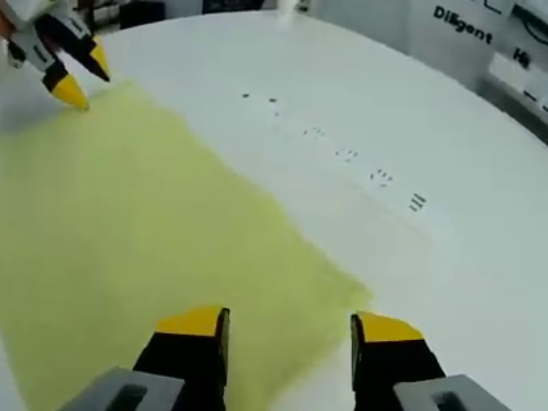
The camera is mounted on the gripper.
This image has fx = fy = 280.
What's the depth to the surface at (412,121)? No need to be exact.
Around 14 in
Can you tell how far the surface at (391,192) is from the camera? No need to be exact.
Around 9 in
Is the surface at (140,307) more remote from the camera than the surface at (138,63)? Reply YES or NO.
NO
